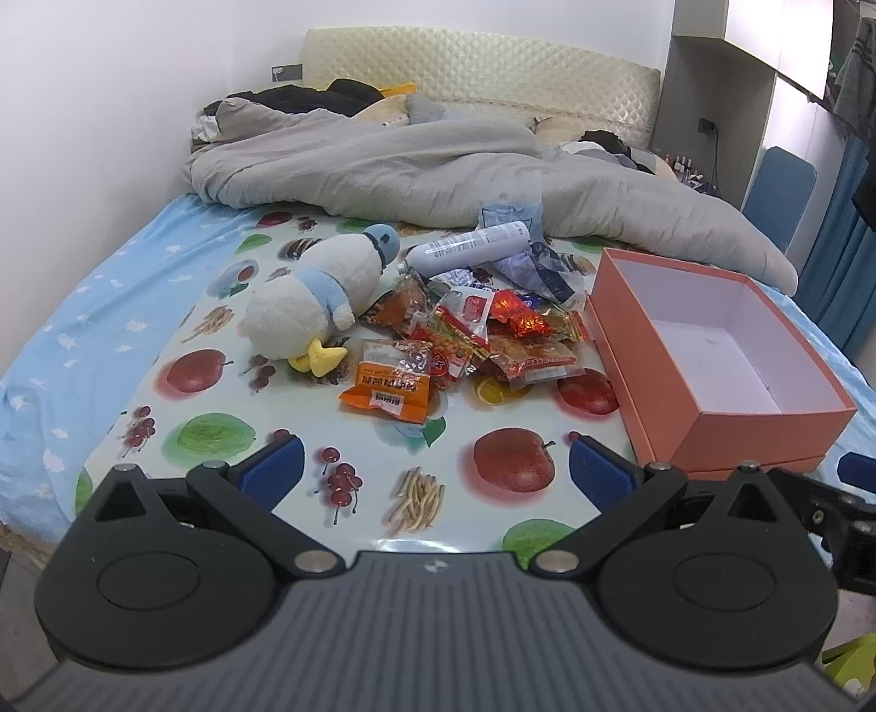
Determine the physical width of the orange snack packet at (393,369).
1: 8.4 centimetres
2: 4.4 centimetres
1
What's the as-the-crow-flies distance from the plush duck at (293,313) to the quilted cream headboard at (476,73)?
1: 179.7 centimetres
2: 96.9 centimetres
1
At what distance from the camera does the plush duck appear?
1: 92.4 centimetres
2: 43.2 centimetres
2
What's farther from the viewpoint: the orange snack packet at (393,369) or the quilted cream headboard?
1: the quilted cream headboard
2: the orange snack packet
1
